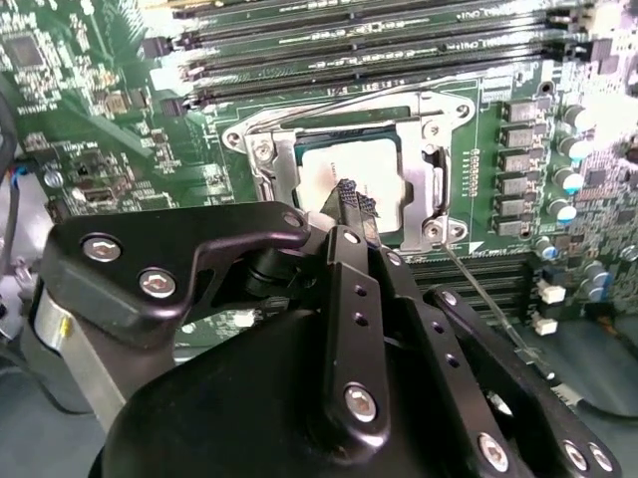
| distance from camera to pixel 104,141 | 0.170 m |
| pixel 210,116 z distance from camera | 0.163 m |
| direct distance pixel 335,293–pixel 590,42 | 0.122 m |
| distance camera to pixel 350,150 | 0.158 m |
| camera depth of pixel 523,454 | 0.083 m |
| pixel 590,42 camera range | 0.129 m |
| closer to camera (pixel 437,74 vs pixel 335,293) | Pixel 335,293 |
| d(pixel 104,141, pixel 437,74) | 0.141 m |
